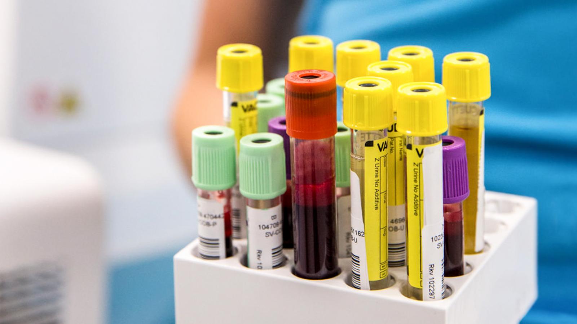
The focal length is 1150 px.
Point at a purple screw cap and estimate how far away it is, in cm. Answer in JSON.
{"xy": [454, 170], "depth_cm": 44.2}
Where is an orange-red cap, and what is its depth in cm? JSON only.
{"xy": [310, 104], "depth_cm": 43.5}
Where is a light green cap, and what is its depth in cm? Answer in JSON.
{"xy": [262, 166], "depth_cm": 45.5}
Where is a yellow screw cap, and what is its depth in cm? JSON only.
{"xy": [422, 109], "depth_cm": 41.7}
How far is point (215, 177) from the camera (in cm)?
46.8
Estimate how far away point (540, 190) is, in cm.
58.0
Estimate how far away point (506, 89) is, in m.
0.599
